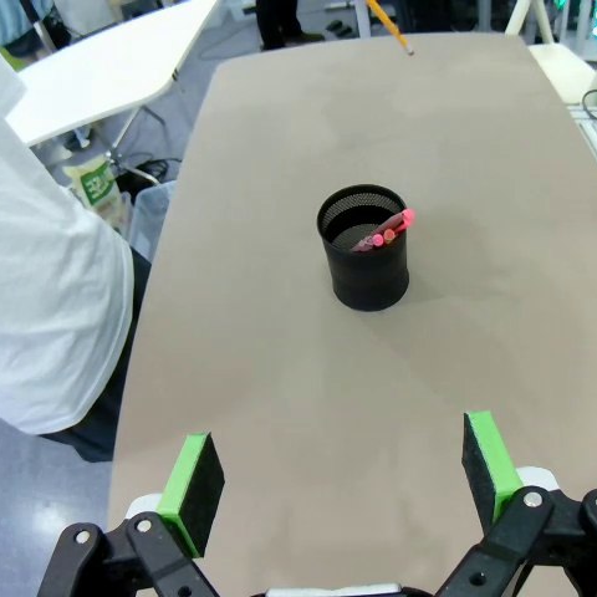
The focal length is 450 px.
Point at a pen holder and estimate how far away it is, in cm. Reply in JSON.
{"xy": [371, 280], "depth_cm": 41.8}
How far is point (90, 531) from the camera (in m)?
0.090
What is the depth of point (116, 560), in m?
0.088
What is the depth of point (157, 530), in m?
0.093
